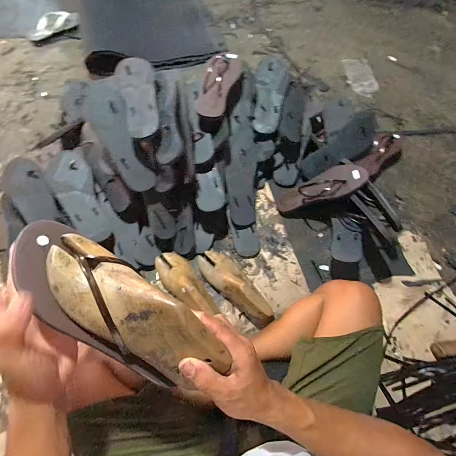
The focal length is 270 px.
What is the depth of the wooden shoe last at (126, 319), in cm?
30.1
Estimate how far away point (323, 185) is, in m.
0.729
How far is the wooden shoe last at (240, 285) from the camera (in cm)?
68.3
